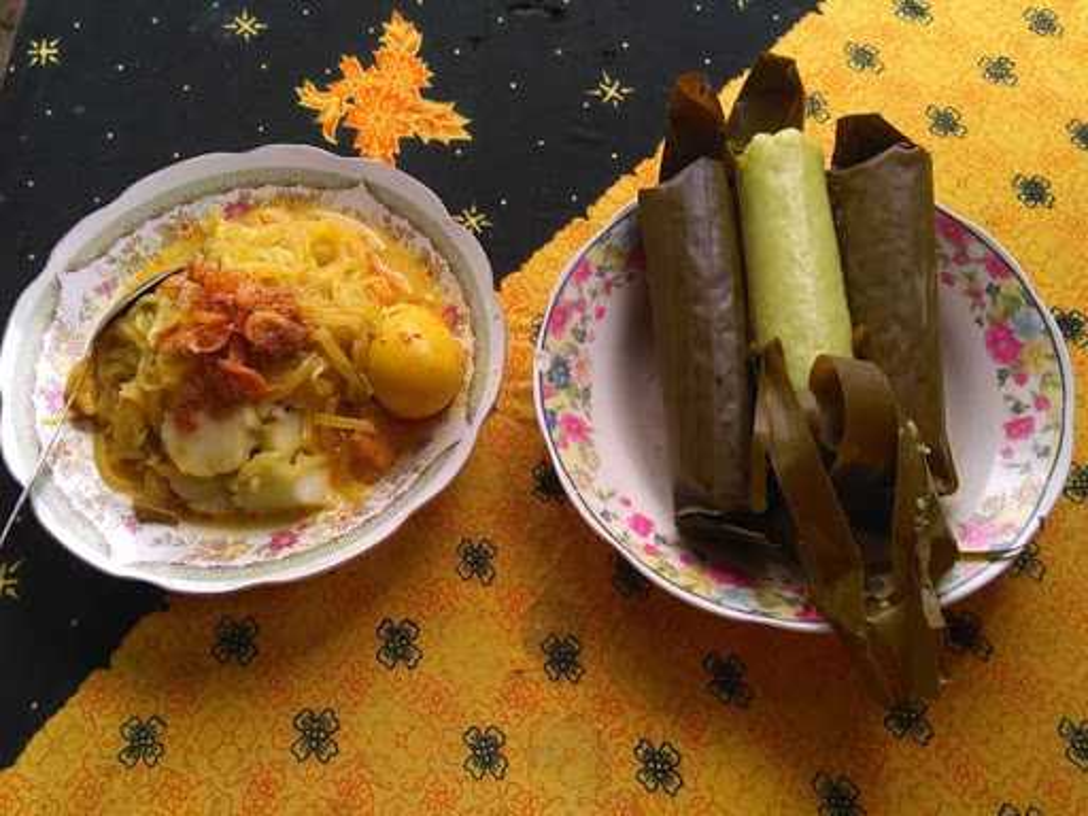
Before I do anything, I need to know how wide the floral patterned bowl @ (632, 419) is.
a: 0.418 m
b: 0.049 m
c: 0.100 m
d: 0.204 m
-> d: 0.204 m
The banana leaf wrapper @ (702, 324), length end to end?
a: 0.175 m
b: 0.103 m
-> a: 0.175 m
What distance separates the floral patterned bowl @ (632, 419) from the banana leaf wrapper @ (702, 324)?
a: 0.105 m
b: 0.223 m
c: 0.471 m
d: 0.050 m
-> d: 0.050 m
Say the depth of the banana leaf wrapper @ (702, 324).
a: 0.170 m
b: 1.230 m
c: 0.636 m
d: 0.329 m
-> c: 0.636 m
